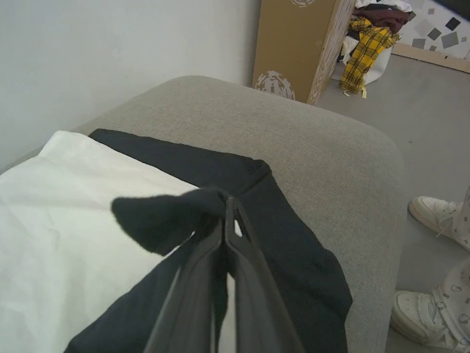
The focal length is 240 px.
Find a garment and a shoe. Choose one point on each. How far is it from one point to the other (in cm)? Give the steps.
Garment: pixel (378, 39), depth: about 114.8 cm
Shoe: pixel (432, 211), depth: about 68.8 cm
Gap across the image: about 76.4 cm
Depth gap = 114.8 - 68.8 = 46.0 cm
Straight-line distance = sqrt(gap across the image^2 + depth gap^2) = sqrt(76.4^2 + 46.0^2) = 89.2 cm
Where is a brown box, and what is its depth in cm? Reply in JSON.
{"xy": [302, 31], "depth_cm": 83.8}
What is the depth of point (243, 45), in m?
0.974
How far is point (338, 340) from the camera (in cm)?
19.1
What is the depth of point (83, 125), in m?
0.436
